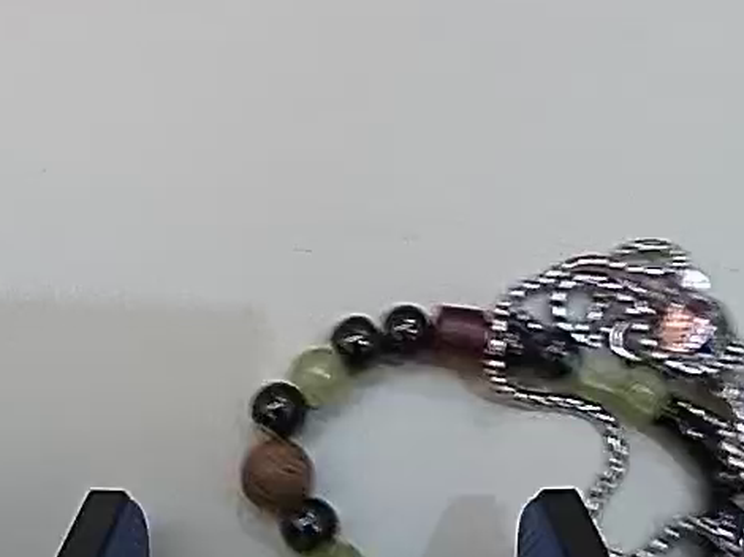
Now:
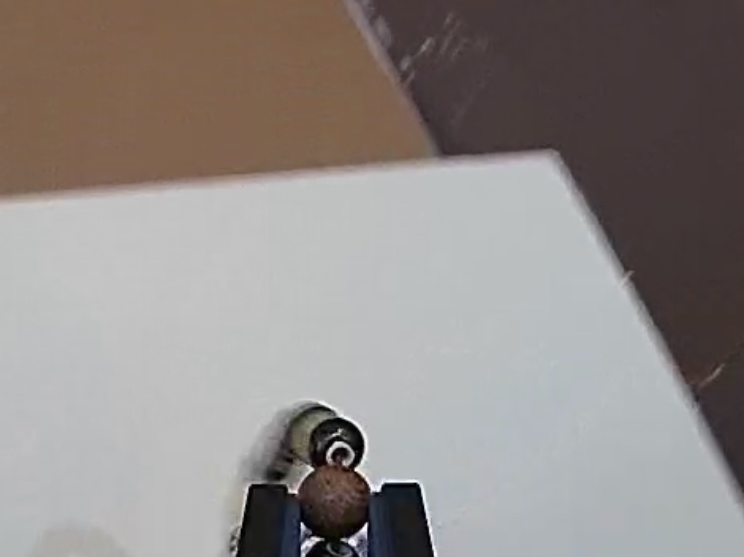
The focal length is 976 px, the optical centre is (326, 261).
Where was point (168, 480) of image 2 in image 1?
[389, 216]
